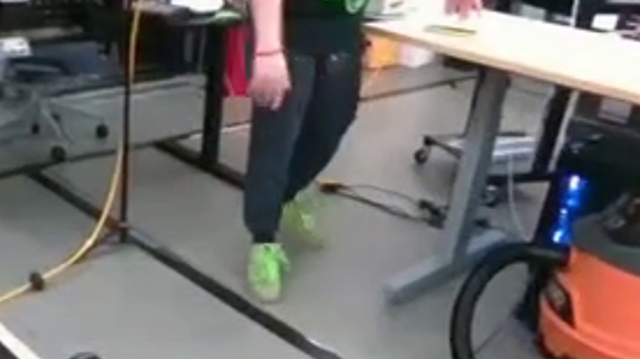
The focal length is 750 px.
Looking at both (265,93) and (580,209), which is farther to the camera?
(580,209)

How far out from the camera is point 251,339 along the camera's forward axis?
2.283 meters

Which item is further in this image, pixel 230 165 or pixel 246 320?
pixel 230 165

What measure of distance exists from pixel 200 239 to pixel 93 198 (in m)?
0.553

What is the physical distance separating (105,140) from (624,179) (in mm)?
2351

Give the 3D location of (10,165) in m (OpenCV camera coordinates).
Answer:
(-1.393, -0.070, 3.259)

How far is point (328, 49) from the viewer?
2.233 m

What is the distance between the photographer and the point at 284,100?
2.180 meters

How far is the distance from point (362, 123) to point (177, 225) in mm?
1811

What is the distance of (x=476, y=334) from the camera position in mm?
2500

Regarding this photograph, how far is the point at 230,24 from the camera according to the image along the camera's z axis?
2.919 metres

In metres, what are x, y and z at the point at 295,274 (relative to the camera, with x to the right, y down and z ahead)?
(-0.093, 0.345, 2.716)

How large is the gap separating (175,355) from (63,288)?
20.22 inches

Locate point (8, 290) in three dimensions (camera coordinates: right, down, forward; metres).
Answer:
(-1.014, 0.356, 2.311)

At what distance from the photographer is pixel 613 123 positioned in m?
2.423

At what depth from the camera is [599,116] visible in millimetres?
2455

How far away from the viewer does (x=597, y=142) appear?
2.450 metres

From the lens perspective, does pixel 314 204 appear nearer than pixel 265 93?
No

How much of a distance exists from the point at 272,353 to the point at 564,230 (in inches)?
41.37

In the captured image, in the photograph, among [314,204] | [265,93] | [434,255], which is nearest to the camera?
[265,93]

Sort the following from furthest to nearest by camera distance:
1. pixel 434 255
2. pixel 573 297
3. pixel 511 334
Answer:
pixel 434 255 → pixel 511 334 → pixel 573 297

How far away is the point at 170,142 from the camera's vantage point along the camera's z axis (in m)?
3.771

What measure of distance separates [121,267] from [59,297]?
0.293 metres
